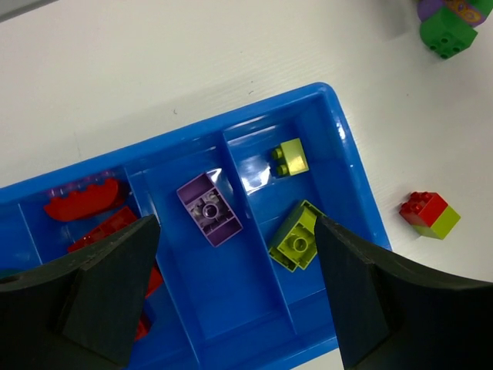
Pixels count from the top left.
Would the small red plastic brick seen at [425, 206] remain out ahead of the end effector after it moves 41 millimeters forward? Yes or no?
Yes.

Nearest to the fingers out of the green brick seen at [445, 34] and the purple brick seen at [206, 204]?
The purple brick.

how far forward must the claw go to be level with the blue tray seen at [228, 310]
Approximately 16 millimeters.

how far sideways is the small red plastic brick seen at [425, 206] from the tool tip
Right by 184 millimeters.

Is the blue tray seen at [228, 310] to your left, gripper-wise? Yes or no?
Yes.

